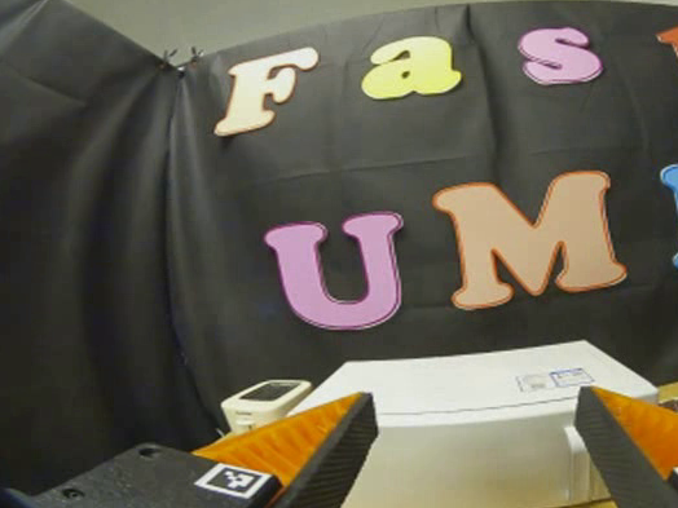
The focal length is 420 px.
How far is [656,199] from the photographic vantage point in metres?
0.657

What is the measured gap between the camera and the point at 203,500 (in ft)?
0.220

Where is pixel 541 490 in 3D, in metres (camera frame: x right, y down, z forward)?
(0.199, 0.307, 0.350)

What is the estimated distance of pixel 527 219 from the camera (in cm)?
73.7

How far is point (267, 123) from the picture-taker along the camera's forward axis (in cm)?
90.2

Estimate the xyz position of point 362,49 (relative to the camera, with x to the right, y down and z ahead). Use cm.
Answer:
(2.4, -52.9, 85.0)

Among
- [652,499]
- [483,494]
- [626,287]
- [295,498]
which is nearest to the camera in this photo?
[652,499]

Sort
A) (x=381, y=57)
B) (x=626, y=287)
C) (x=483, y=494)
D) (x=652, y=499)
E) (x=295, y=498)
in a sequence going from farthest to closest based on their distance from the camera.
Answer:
1. (x=381, y=57)
2. (x=626, y=287)
3. (x=483, y=494)
4. (x=295, y=498)
5. (x=652, y=499)

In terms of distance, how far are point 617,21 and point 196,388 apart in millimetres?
1448

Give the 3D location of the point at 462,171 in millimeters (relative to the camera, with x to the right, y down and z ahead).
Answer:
(240, -188, 776)

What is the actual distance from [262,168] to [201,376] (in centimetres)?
56.4

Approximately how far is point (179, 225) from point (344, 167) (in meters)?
0.429

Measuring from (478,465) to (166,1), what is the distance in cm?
207.7

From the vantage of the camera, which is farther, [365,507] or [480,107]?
[480,107]

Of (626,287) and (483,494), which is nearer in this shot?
(483,494)

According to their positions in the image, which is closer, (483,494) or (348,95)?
(483,494)

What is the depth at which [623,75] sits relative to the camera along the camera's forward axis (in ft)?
2.220

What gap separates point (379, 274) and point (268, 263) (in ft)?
0.804

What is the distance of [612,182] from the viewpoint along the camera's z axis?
68.6cm

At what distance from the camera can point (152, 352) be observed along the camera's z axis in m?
0.915

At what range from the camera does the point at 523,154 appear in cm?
74.1

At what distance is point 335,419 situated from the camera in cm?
12.4
